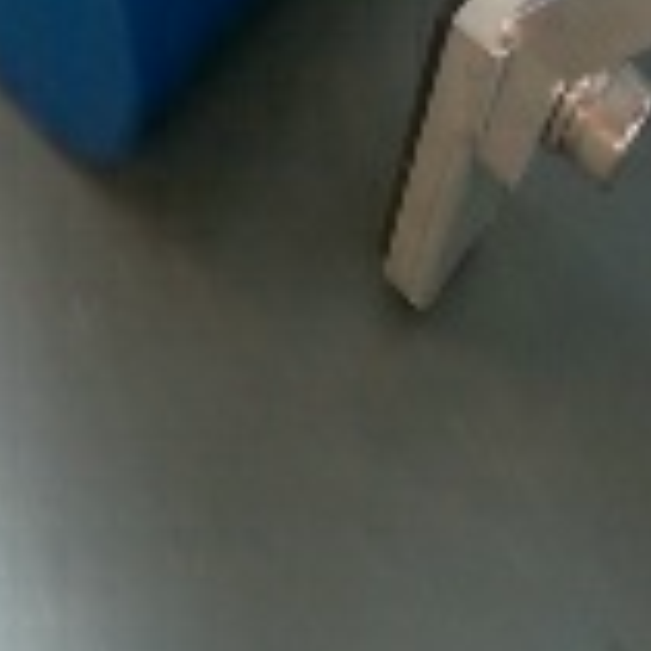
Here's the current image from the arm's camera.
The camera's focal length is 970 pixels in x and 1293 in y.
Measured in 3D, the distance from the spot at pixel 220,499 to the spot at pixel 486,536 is 3.3 centimeters.
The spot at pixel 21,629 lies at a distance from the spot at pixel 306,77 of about 7.4 centimeters.
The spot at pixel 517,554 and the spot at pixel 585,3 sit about 5.2 centimeters from each other.
